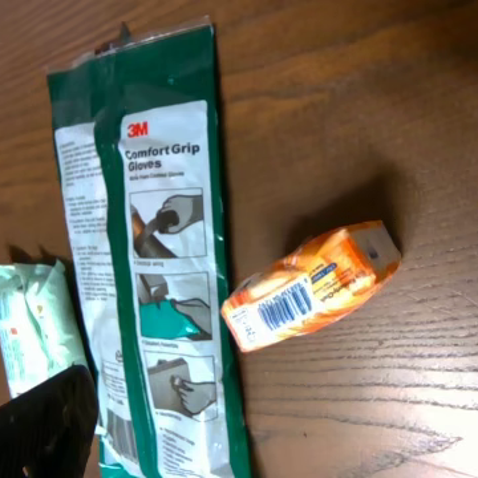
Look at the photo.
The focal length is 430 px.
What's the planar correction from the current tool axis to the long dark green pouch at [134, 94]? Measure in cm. left by 10.0cm and up by 4.3cm
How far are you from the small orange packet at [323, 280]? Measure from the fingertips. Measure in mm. 79mm
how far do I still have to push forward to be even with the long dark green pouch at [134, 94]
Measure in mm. 192mm
